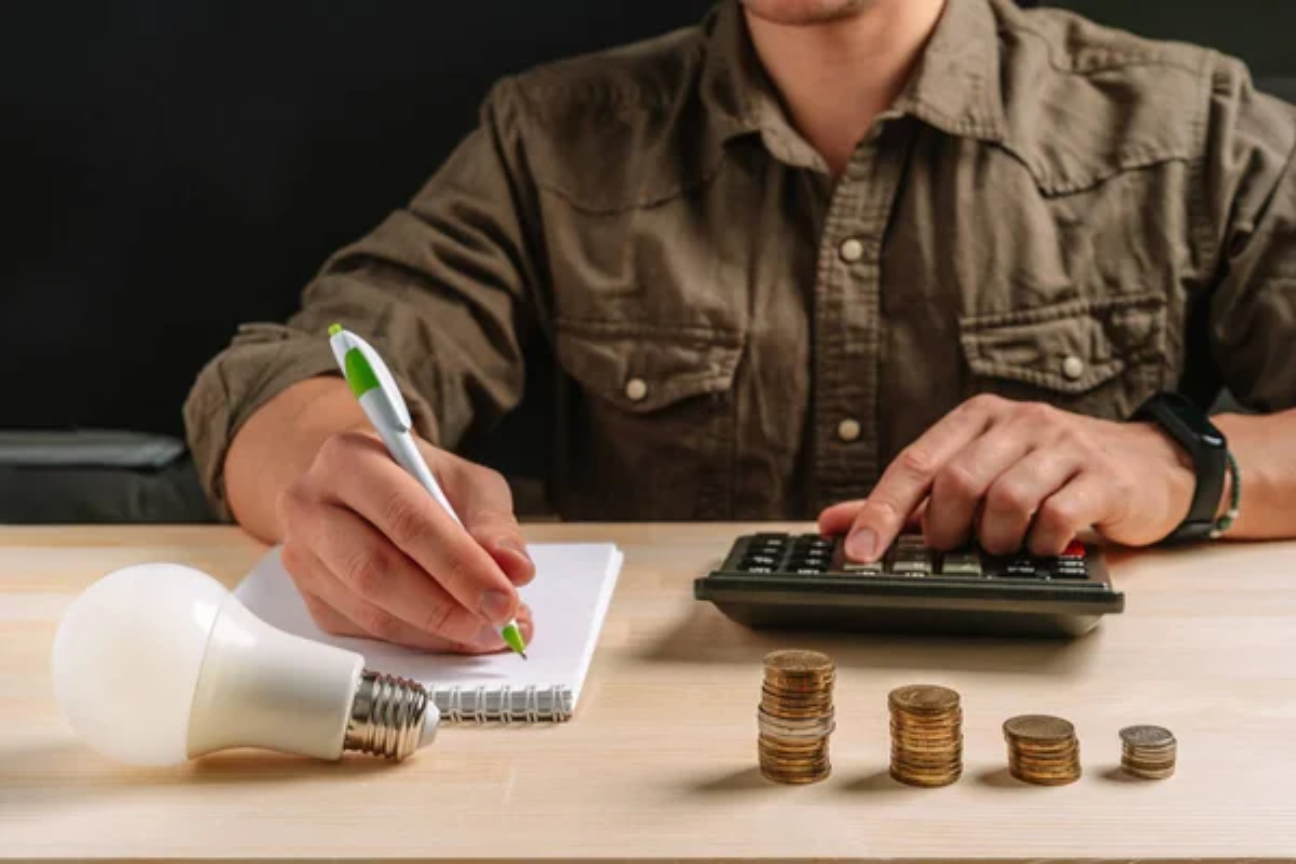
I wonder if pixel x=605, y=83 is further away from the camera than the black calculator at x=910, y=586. Yes.
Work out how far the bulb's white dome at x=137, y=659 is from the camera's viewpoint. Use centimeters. 73.4 centimeters.
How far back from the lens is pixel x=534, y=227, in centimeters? 125.5 centimeters.
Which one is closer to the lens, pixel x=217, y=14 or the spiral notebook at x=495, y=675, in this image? The spiral notebook at x=495, y=675.
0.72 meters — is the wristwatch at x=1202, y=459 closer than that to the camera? No.
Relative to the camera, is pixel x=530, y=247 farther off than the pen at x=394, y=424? Yes.
